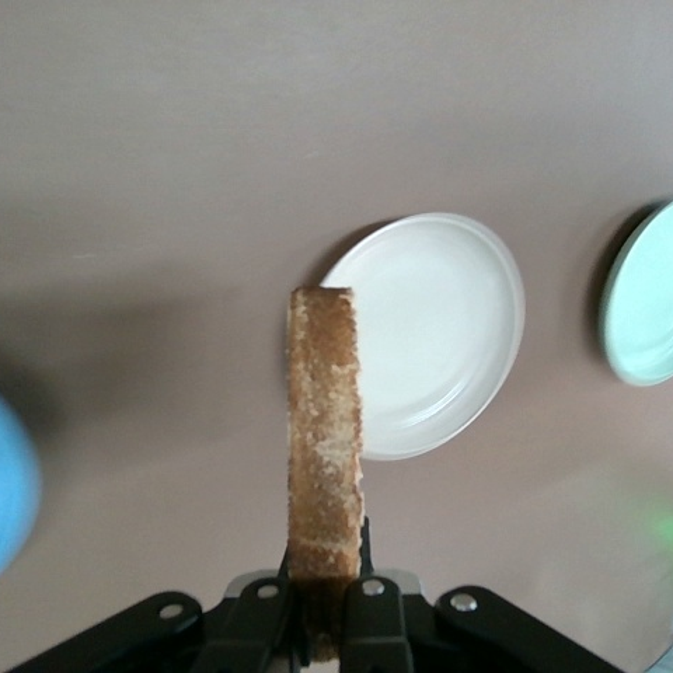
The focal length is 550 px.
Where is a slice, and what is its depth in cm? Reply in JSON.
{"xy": [324, 398], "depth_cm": 11.7}
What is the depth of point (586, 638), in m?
0.761
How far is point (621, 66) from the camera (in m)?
0.457
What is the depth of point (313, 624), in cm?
11.6
